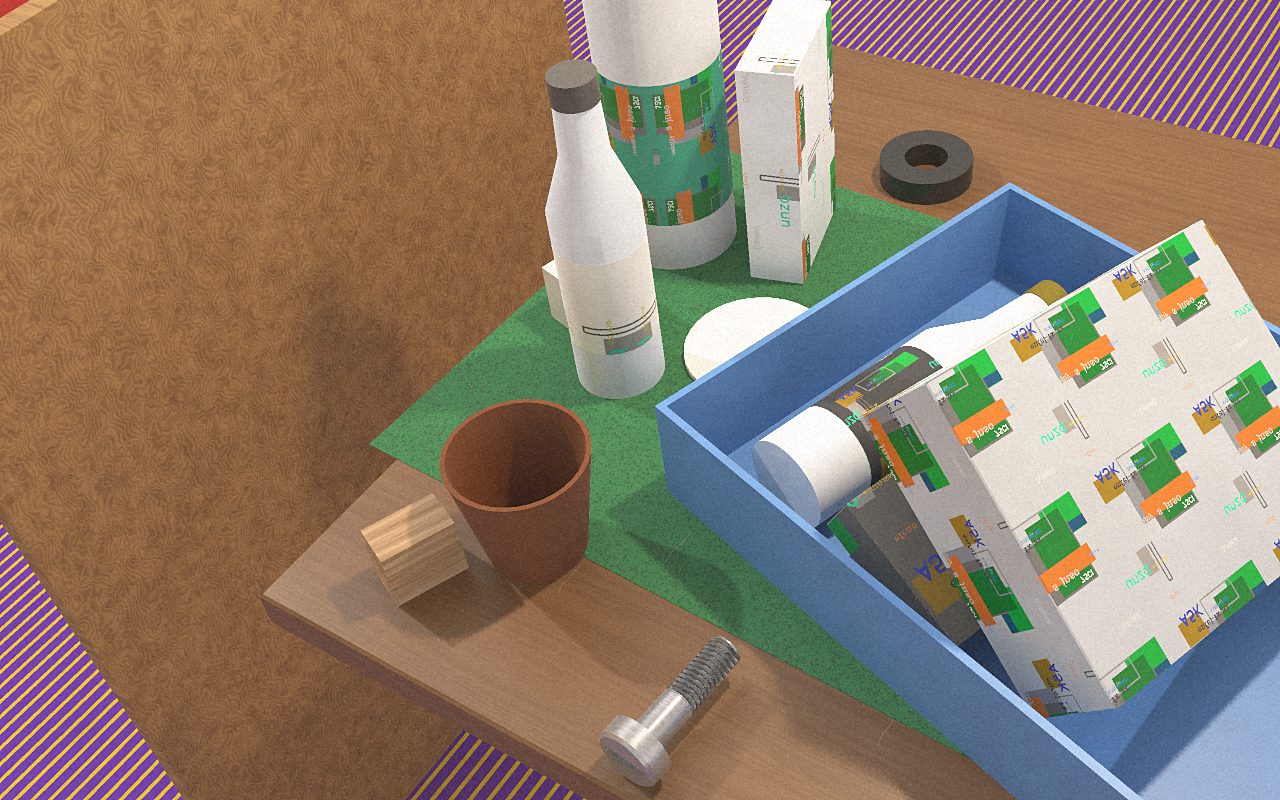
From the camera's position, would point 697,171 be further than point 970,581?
Yes

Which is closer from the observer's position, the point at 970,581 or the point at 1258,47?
the point at 970,581

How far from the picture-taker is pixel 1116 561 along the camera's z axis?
678 mm

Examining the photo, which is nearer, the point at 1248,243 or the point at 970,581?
the point at 970,581

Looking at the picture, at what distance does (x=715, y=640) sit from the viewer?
76.9cm

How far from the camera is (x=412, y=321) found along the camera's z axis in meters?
1.368

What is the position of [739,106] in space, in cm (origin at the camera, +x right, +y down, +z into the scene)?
(6.4, -19.0, 92.0)

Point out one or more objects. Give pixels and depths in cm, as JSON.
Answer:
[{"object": "block", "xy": [415, 549], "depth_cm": 82.6}, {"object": "cup", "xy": [520, 473], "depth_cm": 86.9}]

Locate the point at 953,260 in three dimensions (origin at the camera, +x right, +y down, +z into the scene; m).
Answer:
(0.207, -0.092, 0.942)

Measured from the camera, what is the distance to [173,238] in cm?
109.0

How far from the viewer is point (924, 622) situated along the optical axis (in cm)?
70.3

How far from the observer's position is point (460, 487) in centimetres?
83.0

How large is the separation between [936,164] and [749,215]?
0.634 ft

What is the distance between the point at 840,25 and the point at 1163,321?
212.5cm

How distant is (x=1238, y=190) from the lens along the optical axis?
3.374 feet

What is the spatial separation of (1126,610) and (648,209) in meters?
0.463

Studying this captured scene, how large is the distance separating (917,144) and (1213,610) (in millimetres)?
494

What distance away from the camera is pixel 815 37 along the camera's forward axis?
92.5 centimetres
